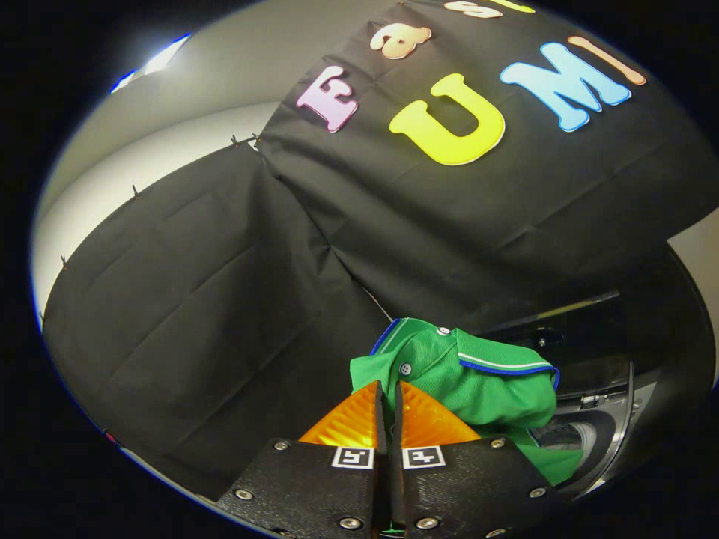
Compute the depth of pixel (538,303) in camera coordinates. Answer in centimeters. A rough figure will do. 61 cm
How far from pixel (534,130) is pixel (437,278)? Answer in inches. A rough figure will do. 24 in
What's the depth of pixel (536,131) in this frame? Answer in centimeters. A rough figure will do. 43 cm
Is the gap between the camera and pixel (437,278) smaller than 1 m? yep
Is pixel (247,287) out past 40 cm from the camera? yep
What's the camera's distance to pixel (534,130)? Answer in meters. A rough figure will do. 0.43 m
